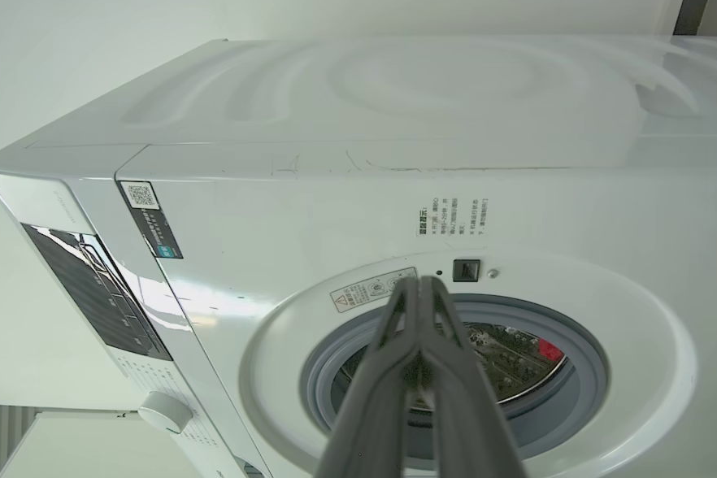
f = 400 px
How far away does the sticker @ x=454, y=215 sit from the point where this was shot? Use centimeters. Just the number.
27.7
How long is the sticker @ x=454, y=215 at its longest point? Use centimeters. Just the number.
4.8
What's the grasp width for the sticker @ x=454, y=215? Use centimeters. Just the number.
2.9
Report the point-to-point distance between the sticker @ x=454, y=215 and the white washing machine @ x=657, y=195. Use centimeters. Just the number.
13.7
